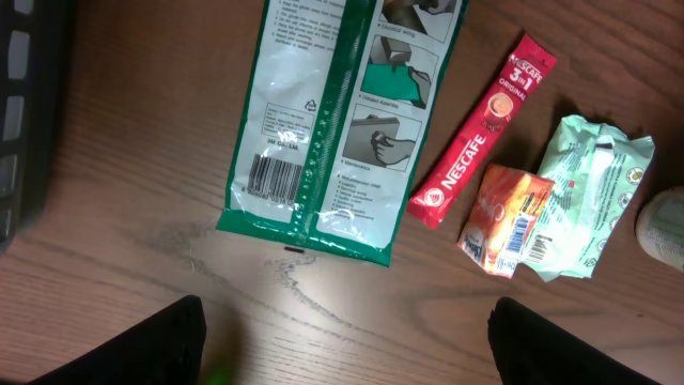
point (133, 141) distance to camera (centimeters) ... 25.7
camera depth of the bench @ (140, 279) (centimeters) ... 28.3
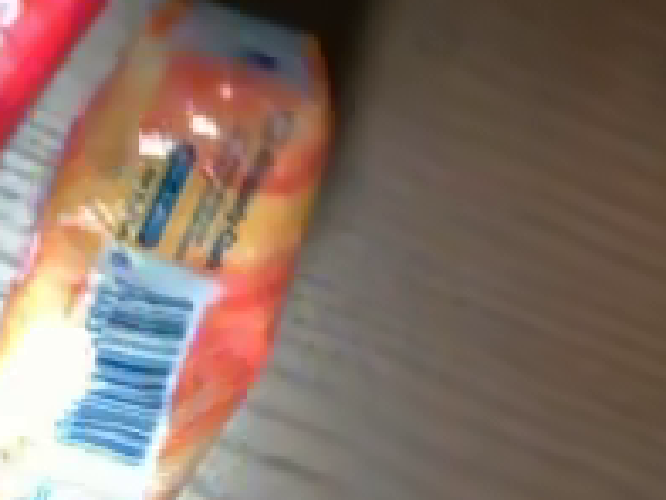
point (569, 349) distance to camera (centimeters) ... 19.4
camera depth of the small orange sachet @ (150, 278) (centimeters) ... 13.6
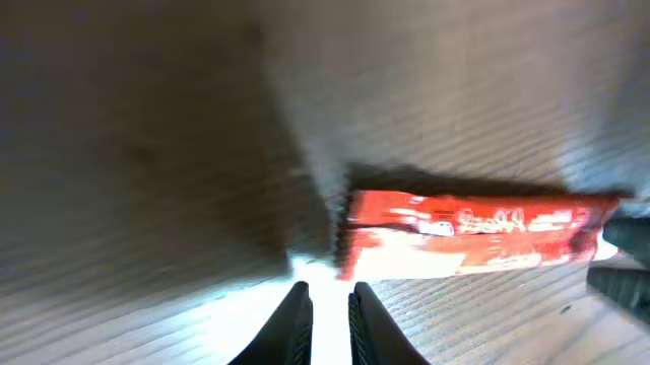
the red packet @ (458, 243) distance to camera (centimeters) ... 10.6
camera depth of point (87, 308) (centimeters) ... 8.2
